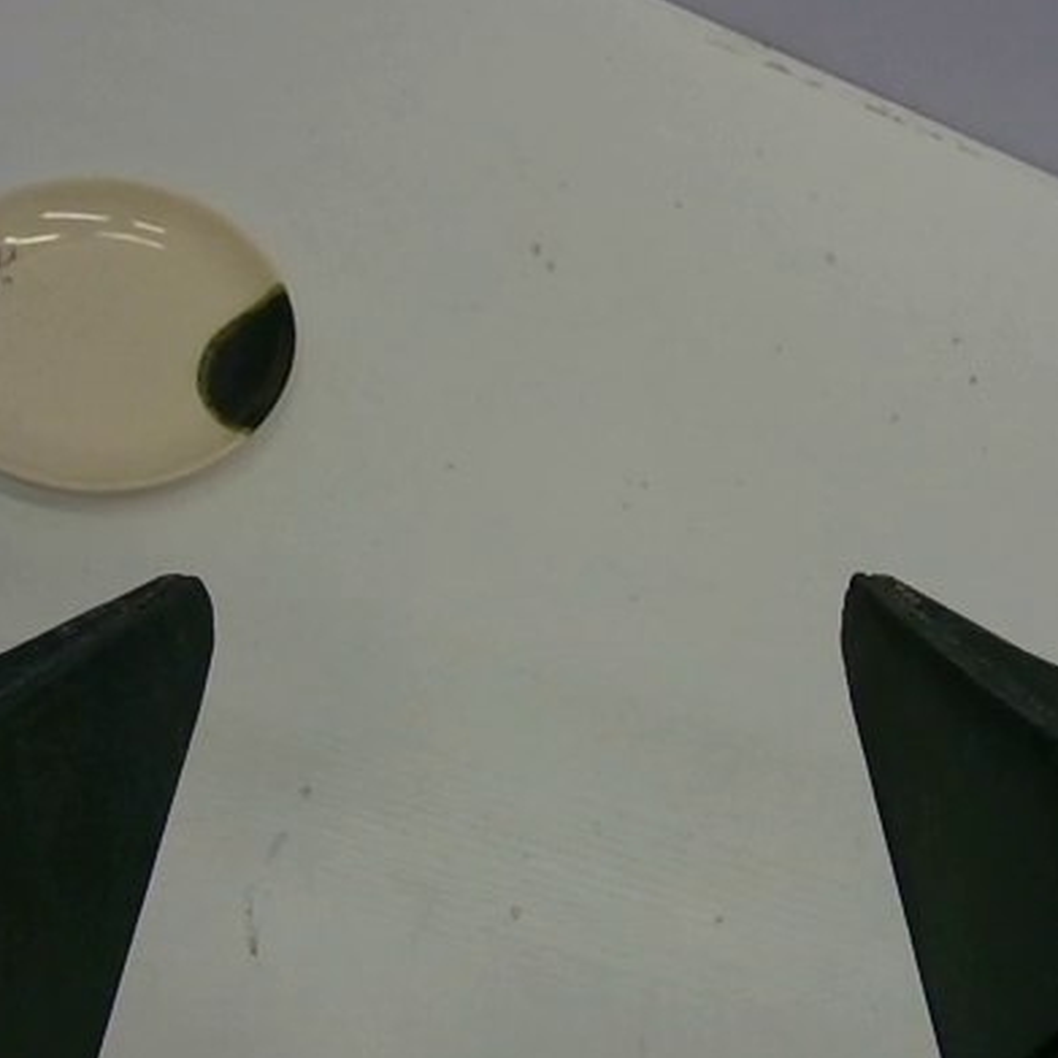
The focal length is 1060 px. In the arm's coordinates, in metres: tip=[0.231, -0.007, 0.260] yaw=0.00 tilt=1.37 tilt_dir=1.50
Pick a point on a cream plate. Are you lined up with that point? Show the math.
Cream plate: pixel (85, 336)
Going straight down, the gripper lands at: (314, 853)
Error right in the picture ≈ -0.115 m
Error up in the picture ≈ 0.196 m
Picture right, in the arm's axes = (cos(yaw), sin(yaw)) = (cos(0.00), sin(0.00)) = (1.000, 0.000)
Picture up, in the arm's axes = (-sin(yaw), cos(yaw)) = (0.000, 1.000)
Move = error right × picture right + error up × picture up = -0.115 × (1.000, 0.000) + 0.196 × (0.000, 1.000) = (-0.115, 0.196) m
Goal = tip + move = (0.231, -0.007) + (-0.115, 0.196) = (0.116, 0.189) m
Distance to move = √((-0.115)² + 0.196²) = 0.227 m
Lined up (within 0.02 m)? 0.227 ≥ 0.02, so no
